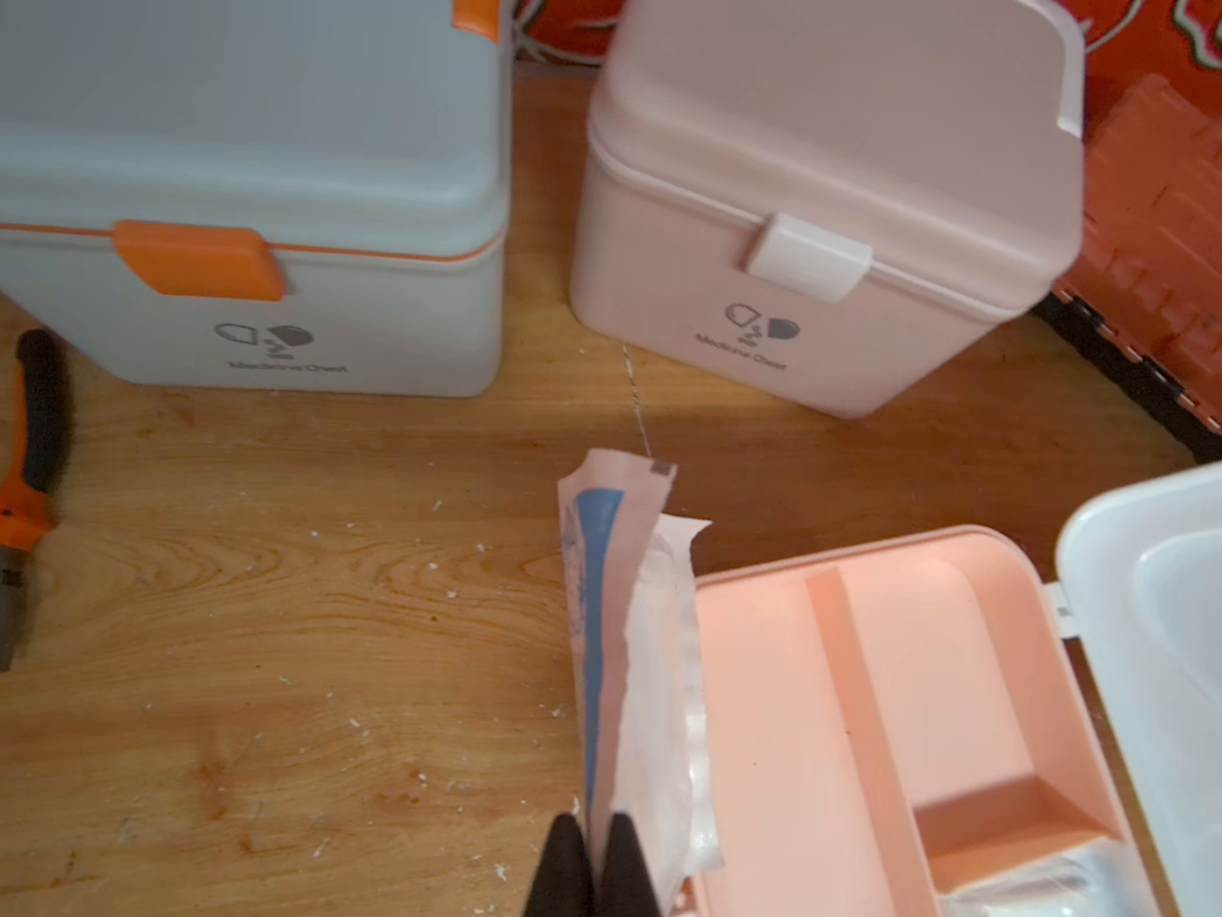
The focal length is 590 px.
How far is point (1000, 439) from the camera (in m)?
0.399
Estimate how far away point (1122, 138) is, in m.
0.407
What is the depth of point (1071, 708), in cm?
21.7
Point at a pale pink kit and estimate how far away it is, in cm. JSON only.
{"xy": [830, 137], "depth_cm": 23.2}
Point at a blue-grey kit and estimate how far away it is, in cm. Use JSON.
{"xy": [203, 137], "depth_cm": 18.6}
